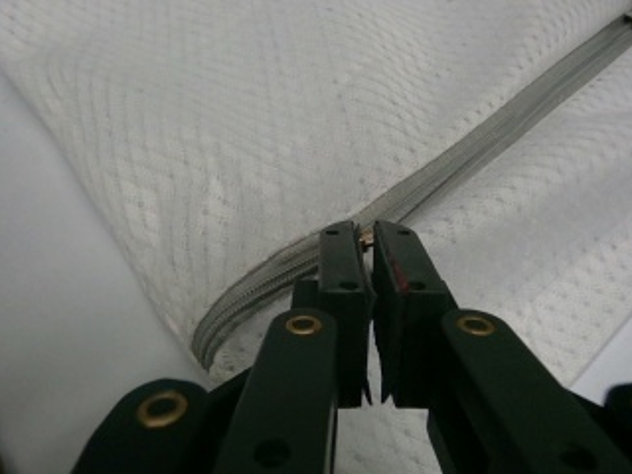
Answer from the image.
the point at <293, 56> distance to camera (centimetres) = 18.7
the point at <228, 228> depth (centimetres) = 15.3
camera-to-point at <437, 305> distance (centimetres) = 7.8
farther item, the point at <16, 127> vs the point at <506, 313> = point at <16, 127>
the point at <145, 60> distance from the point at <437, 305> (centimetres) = 16.8
